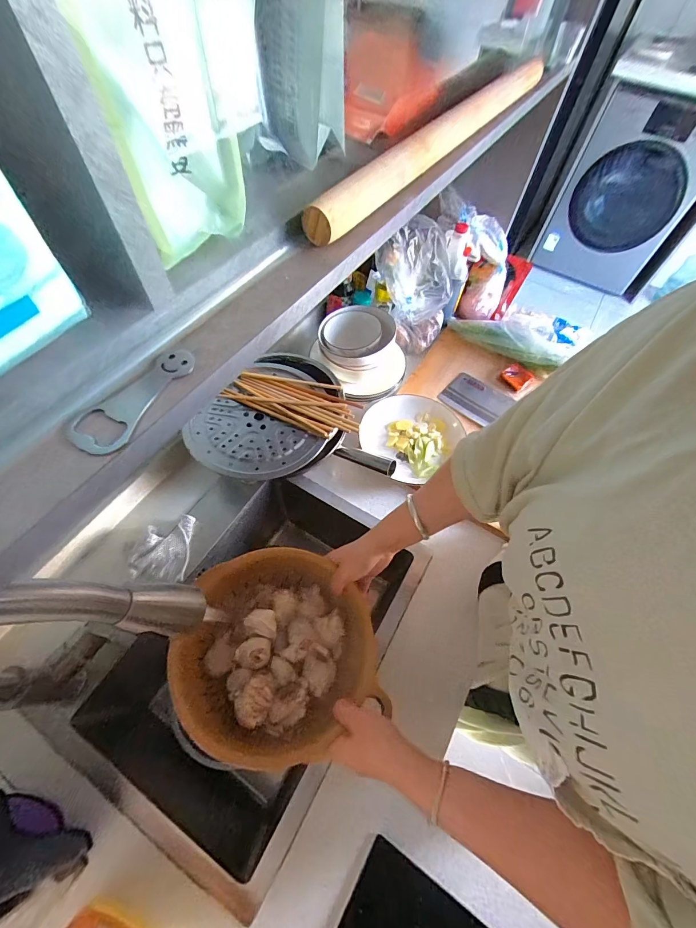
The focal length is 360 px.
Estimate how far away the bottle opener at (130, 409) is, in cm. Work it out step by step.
Endpoints: (73, 446), (195, 358)
Real size ≈ 8.4 cm
Apparent size = √((195 − 73)² + (446 − 358)²) = 150 px
Distance from the camera = focal length × real size ÷ apparent size = 360 × 8.4 ÷ 150 = 20.2 cm
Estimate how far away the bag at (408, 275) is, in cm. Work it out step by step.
Endpoints: (414, 216), (414, 324)
Real size ≈ 21.5 cm
Apparent size = 324 − 216 = 108 px
Distance from the camera = focal length × real size ÷ apparent size = 360 × 21.5 ÷ 108 = 71.7 cm
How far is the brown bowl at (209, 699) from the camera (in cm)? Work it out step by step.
Endpoints: (276, 546), (276, 773)
Real size ≈ 28.5 cm
Apparent size = 773 − 546 = 227 px
Distance from the camera = focal length × real size ÷ apparent size = 360 × 28.5 ÷ 227 = 45.2 cm
